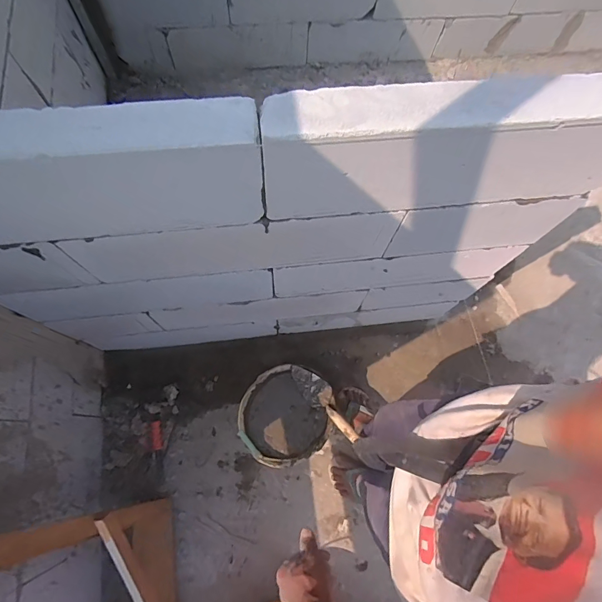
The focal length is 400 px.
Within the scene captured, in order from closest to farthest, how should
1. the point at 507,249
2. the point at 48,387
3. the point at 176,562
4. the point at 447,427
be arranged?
the point at 447,427, the point at 507,249, the point at 48,387, the point at 176,562

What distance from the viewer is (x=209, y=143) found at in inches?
18.73

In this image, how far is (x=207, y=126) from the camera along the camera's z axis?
47.9 cm

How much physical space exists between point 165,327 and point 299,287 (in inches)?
17.57

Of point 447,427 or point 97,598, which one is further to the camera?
point 97,598

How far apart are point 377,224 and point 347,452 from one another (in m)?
0.872

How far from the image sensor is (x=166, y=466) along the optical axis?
1.246 meters

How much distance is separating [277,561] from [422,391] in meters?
0.700

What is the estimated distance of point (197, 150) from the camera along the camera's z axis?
0.482m

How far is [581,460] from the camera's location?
252mm

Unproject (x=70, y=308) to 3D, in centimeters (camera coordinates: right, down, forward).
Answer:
(-53.4, 1.7, 91.8)

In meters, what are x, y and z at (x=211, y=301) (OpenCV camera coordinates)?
(-0.226, 0.001, 1.007)

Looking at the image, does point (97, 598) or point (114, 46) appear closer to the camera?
point (97, 598)

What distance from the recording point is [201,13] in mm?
1517

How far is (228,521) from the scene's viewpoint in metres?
1.216

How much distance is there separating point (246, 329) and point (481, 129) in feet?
3.084

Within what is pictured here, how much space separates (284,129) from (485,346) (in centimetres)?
122.4

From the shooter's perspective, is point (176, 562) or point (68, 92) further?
point (68, 92)

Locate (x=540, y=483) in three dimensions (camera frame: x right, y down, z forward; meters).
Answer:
(0.162, 0.124, 0.269)

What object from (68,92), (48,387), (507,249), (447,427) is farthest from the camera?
(68,92)

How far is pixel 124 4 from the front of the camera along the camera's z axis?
1.474 metres

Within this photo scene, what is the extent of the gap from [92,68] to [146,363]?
3.805 feet

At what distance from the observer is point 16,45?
1.051 meters
